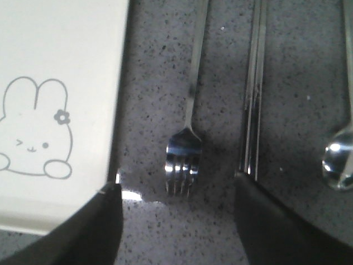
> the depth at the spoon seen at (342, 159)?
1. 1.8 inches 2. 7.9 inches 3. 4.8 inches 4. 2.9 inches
2. 7.9 inches
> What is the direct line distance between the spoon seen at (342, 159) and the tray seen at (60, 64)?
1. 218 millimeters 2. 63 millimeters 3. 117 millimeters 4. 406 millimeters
1. 218 millimeters
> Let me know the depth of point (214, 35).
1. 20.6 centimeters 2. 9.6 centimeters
1. 20.6 centimeters
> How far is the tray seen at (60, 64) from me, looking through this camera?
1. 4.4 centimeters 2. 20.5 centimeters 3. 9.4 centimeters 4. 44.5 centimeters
2. 20.5 centimeters
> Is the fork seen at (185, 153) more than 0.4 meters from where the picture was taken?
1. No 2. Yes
1. No
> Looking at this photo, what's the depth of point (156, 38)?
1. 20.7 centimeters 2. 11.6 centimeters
1. 20.7 centimeters
